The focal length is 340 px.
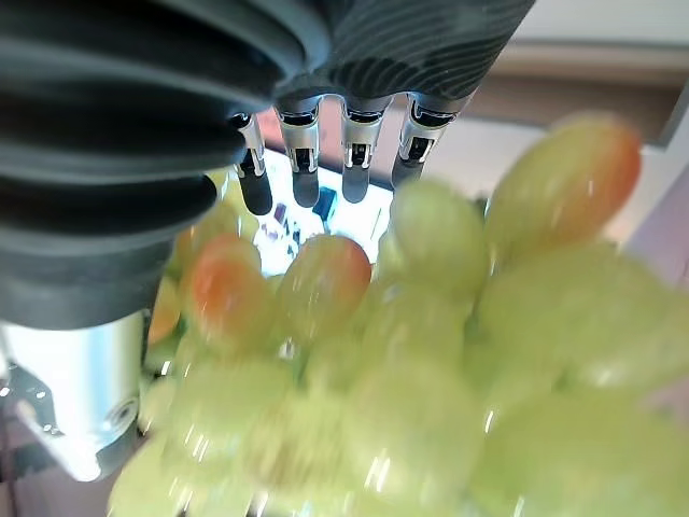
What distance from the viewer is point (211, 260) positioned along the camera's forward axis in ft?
0.310

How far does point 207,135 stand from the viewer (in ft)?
0.187

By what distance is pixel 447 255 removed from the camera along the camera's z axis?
7.2 centimetres

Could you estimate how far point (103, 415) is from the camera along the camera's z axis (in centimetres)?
7.1

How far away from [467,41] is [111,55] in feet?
0.222

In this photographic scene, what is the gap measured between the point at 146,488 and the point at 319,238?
64 mm

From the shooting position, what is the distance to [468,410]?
0.234ft

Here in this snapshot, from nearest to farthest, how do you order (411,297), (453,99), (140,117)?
(140,117)
(411,297)
(453,99)

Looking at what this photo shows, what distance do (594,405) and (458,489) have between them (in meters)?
0.032

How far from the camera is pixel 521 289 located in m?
0.060

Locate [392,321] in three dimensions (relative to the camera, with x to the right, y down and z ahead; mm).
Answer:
(14, 11, 78)

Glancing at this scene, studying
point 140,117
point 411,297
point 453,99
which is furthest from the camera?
point 453,99

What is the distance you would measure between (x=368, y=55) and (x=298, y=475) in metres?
0.081

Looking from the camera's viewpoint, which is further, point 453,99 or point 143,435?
point 453,99

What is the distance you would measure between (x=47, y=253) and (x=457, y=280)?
0.237 ft

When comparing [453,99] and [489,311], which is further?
[453,99]

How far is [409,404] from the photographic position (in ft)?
0.228

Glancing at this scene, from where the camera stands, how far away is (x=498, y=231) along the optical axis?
0.066 metres

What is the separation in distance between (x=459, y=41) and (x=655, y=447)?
0.088 m

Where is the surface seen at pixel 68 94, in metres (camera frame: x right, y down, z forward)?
(-0.035, -0.024, 0.045)

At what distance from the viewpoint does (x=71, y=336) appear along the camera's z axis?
61mm

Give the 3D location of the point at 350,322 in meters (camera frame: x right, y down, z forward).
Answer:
(0.005, 0.012, 0.084)
